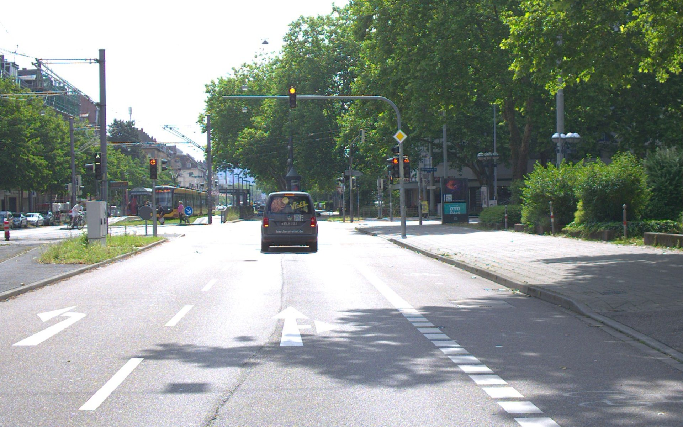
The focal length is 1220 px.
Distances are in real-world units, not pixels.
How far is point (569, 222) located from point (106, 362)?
32668mm

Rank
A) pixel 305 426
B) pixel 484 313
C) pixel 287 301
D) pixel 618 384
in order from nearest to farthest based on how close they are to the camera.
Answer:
pixel 305 426
pixel 618 384
pixel 484 313
pixel 287 301

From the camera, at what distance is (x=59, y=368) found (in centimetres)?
1094

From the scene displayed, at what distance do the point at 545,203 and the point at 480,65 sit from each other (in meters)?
18.0

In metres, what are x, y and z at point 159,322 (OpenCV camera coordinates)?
(-2.24, 1.41, 15.22)

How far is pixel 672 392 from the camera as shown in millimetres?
9525

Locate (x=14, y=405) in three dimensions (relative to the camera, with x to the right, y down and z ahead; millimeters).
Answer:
(-2416, 1446, 9054)

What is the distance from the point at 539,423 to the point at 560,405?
750mm

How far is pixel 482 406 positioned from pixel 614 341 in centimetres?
499

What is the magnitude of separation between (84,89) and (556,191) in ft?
63.1

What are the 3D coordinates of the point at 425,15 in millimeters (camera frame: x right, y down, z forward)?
(4315, -9606, 60967)

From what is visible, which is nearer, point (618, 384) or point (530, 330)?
point (618, 384)

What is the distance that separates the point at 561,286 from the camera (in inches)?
796

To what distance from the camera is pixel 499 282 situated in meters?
23.6

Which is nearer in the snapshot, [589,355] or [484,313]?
[589,355]

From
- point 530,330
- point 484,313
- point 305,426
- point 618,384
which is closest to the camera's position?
point 305,426

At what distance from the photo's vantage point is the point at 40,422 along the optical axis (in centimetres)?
819

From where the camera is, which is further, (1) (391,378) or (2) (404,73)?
(2) (404,73)

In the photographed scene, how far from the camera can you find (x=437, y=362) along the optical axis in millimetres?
11520

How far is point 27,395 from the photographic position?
9.33 metres

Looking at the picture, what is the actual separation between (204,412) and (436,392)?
1.99 metres

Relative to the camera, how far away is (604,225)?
117ft

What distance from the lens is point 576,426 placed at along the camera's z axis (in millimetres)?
8157
